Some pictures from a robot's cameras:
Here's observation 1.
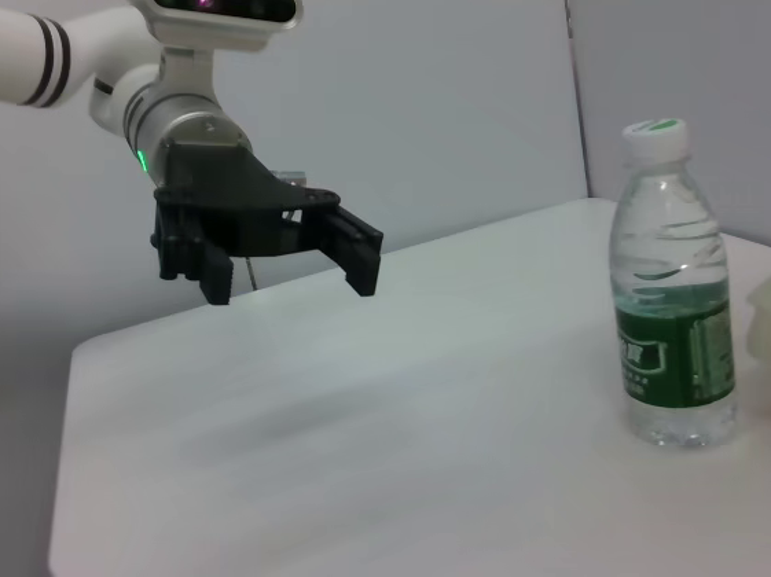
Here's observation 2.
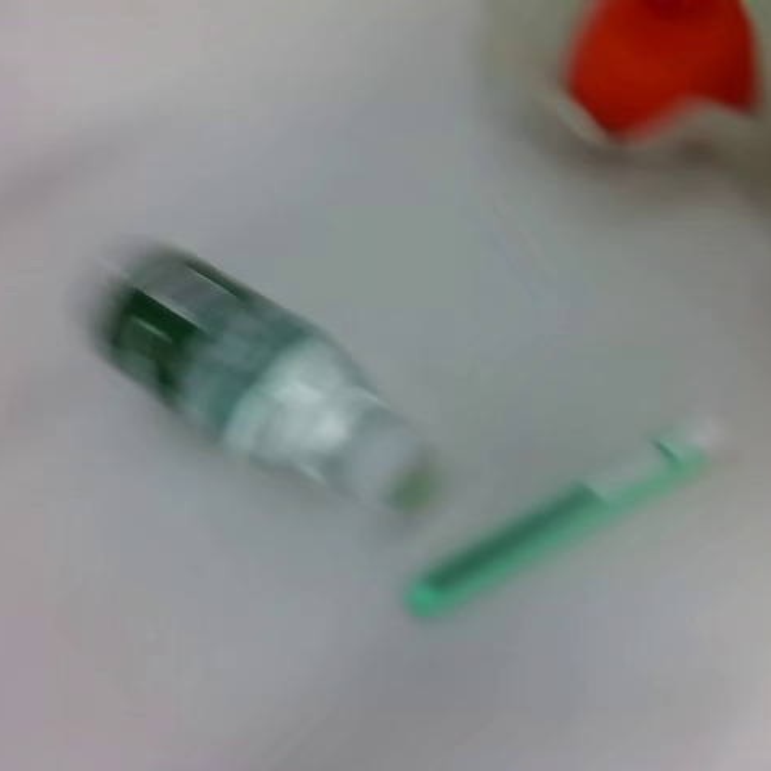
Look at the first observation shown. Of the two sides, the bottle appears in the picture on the right.
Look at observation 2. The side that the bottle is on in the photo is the left.
